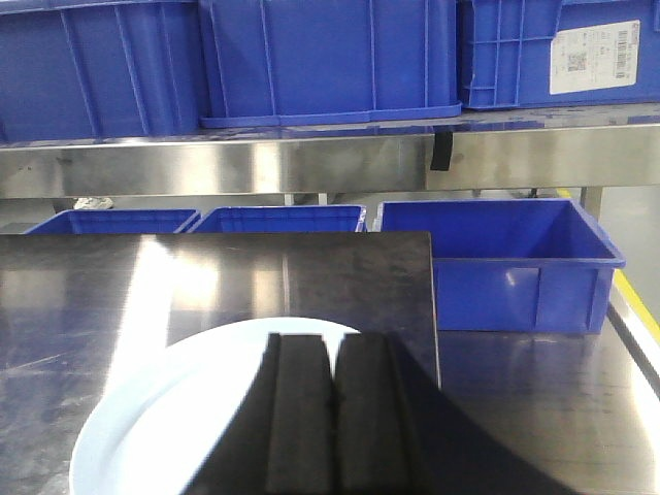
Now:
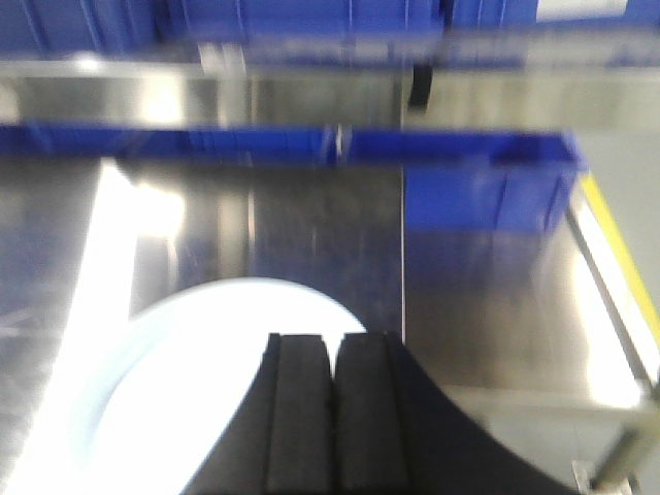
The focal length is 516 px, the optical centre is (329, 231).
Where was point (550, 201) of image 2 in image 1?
[589, 296]
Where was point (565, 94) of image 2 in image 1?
[587, 150]
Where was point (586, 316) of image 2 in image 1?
[646, 414]
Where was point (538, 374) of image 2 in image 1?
[601, 479]
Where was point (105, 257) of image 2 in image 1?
[137, 308]
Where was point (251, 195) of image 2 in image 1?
[281, 254]
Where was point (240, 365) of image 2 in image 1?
hidden
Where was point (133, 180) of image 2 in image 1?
[172, 245]
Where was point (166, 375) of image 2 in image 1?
[190, 407]
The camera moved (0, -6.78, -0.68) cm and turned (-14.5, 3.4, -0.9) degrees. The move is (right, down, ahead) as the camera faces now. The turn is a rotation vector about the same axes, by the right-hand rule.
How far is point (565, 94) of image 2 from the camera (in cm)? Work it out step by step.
Match in image 1: (587, 150)
Lens distortion: small
Without the rotation = (587, 150) rotated by (14.5, -3.4, 0.9) degrees = (569, 16)
Disparity in y = 16 - 94 = -78 px
Pixels from centre = 16 - 231 = -215 px
Depth = (focal length × move down - pixels from centre × move ahead) / disparity = (516 × (-6.78) - (-215) × (-0.68)) / (-78) = (-3498.48 - 146.2) / (-78) = -3644.68 / (-78) = 46.7 cm
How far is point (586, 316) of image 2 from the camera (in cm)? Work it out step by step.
Match in image 1: (646, 414)
Lens distortion: small
Without the rotation = (646, 414) rotated by (14.5, -3.4, 0.9) degrees = (588, 277)
Disparity in y = 277 - 316 = -39 px
Pixels from centre = 277 - 231 = 46 px
Depth = (focal length × move down - pixels from centre × move ahead) / disparity = (516 × (-6.78) - 46 × (-0.68)) / (-39) = (-3498.48 - (-31.28)) / (-39) = -3467.2 / (-39) = 88.9 cm
